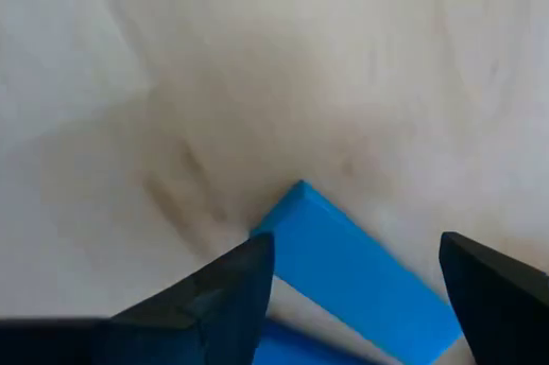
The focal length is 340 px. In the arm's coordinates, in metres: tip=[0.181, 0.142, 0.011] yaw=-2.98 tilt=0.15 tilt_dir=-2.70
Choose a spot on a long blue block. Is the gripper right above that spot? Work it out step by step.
Long blue block: at (356, 278)
Where the gripper would land: (353, 232)
Error right in the image: about 0.002 m
Error up in the image: about -0.019 m
Image right, in the arm's axes = (cos(yaw), sin(yaw)) = (cos(-2.98), sin(-2.98)) = (-0.987, -0.161)
Image up, in the arm's axes = (-sin(yaw), cos(yaw)) = (0.161, -0.987)
Move = error right * image right + error up * image up = 0.002 * (-0.987, -0.161) + (-0.019) * (0.161, -0.987) = (-0.005, 0.018) m
Goal = tip + move = (0.181, 0.142) + (-0.005, 0.018) = (0.176, 0.160) m
Length of the move = sqrt((-0.005)^2 + 0.018^2) = 0.019 m
Lined up (within 0.02 m)? 0.019 < 0.02, so yes
